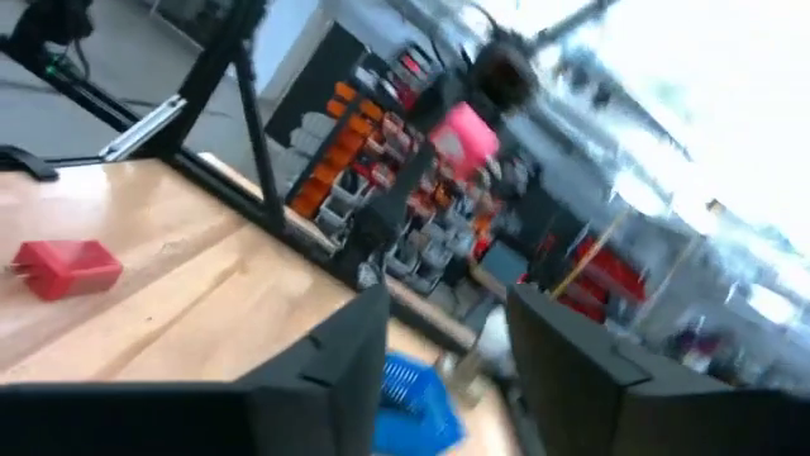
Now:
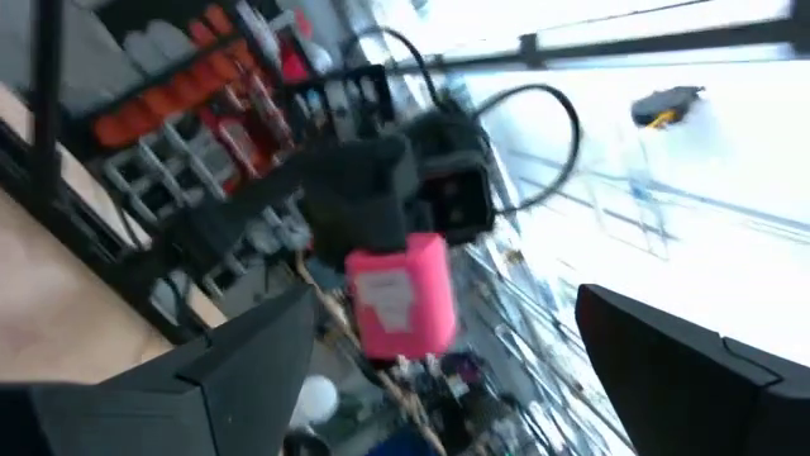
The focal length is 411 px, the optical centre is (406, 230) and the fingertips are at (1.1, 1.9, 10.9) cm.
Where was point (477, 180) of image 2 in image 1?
[509, 67]
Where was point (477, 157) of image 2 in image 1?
[507, 49]
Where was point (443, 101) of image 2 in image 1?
[496, 32]
